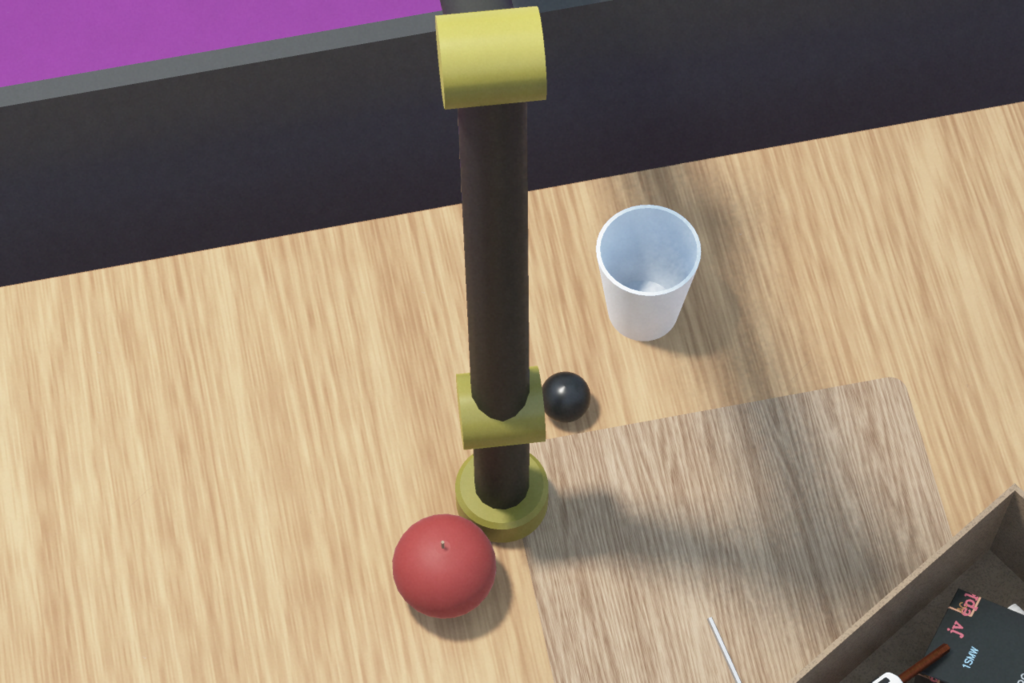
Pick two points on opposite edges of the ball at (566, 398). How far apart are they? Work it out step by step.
Physical size ≈ 4.1 cm
Endpoints: (566, 372), (566, 421)
Size in pixels = 421 - 372 = 49 px
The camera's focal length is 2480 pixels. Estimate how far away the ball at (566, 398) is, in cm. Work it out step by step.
Depth = focal length * physical size / size in pixels = 2480 * 4.1 / 49 = 207.5 cm
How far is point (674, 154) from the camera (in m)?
2.386
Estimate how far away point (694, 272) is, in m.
2.026
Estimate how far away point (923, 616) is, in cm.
199.3
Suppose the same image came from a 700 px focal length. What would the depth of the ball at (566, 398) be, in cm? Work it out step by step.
Depth = focal length * physical size / size in pixels = 700 * 4.1 / 49 = 58.6 cm
